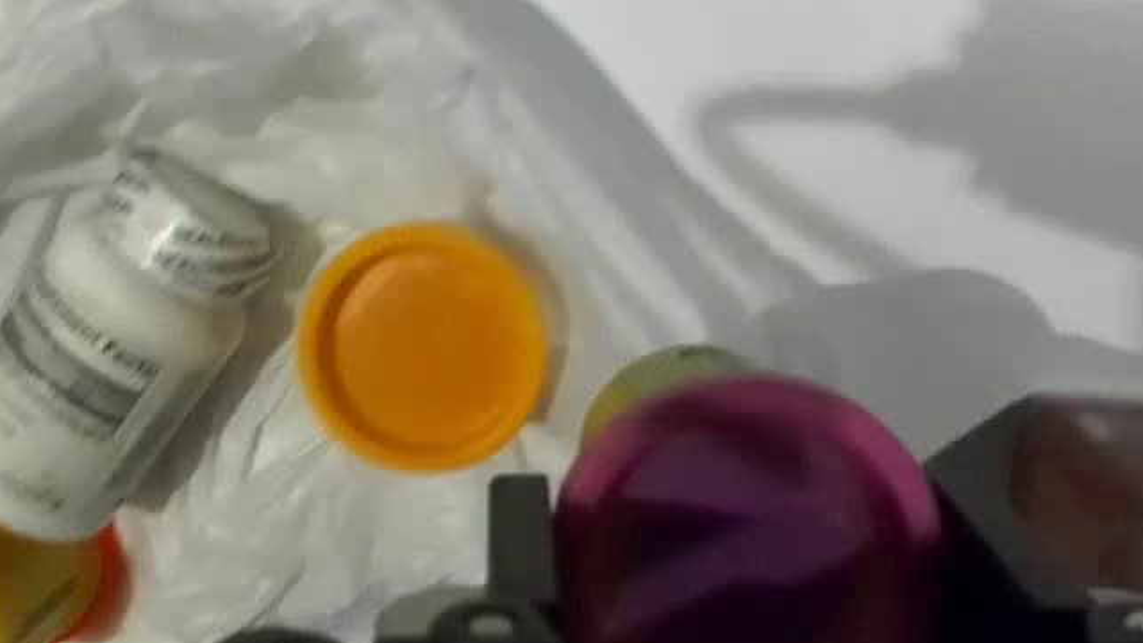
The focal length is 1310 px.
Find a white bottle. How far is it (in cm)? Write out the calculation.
Location: (120, 331)
Edge pixels: (20, 296), (190, 406)
Apparent size = sqrt((190 - 20)^2 + (406 - 296)^2) = 202 px
Real size ≈ 4.3 cm
Distance from the camera = focal length * real size / apparent size = 1310 * 4.3 / 202 = 27.9 cm
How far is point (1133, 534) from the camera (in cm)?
24.3
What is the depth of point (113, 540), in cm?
33.3
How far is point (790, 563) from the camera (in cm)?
16.3
